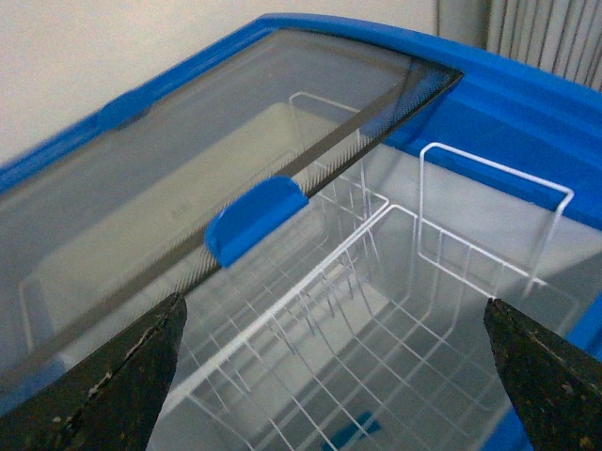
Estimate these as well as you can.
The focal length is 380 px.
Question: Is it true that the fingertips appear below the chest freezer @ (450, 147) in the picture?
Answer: Yes.

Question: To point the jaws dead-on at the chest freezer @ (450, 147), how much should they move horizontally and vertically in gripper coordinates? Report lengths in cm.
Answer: It's 13.9 centimetres to the right and 4.4 centimetres down in the gripper's frame.

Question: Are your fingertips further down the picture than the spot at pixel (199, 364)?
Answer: No.

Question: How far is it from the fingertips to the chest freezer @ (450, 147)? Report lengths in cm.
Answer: Around 31.9 centimetres, I'd say.

